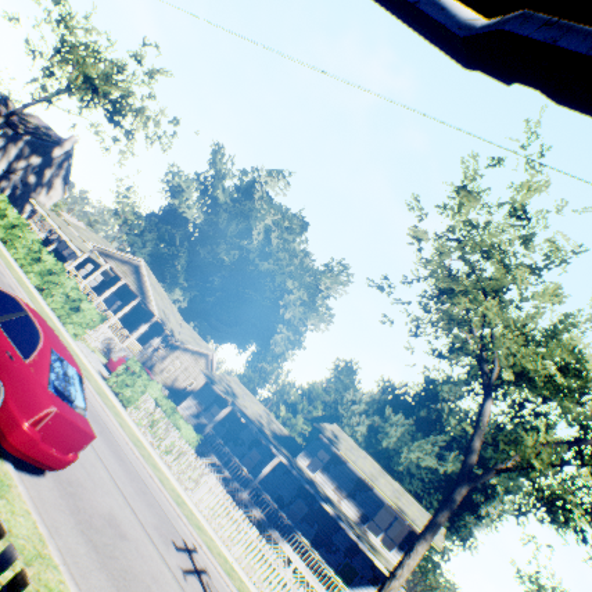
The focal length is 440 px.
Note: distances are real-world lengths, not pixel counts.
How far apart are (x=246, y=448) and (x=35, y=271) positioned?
2083 cm

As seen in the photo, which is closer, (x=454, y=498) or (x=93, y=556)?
(x=93, y=556)

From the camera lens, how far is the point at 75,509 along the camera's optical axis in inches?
307

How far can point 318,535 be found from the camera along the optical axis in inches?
1274

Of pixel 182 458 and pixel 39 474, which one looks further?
pixel 182 458

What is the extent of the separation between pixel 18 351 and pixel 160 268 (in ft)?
228

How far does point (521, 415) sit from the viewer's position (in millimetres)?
25303

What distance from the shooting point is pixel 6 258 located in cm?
2230

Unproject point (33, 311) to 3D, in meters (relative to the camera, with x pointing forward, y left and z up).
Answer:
(7.77, 4.81, -0.28)

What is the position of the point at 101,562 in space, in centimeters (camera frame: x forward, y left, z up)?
(725, 322, -438)

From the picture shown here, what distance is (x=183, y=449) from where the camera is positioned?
18.6m

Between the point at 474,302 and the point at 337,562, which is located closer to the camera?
the point at 474,302

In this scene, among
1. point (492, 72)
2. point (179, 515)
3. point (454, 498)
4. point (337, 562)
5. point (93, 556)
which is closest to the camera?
point (492, 72)

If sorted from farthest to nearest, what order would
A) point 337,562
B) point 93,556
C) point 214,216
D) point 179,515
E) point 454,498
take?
1. point 214,216
2. point 337,562
3. point 454,498
4. point 179,515
5. point 93,556

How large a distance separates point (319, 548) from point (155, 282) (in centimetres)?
2412

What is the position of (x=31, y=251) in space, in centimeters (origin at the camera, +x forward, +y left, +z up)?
(2520, 1586, 264)

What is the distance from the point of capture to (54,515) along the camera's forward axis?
22.9ft

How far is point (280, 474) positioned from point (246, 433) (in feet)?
13.8

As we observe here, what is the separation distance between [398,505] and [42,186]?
2077 inches

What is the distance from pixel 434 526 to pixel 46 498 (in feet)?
50.5

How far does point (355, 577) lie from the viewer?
31.1 m

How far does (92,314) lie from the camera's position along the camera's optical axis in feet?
74.6

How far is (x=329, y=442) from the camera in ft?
116
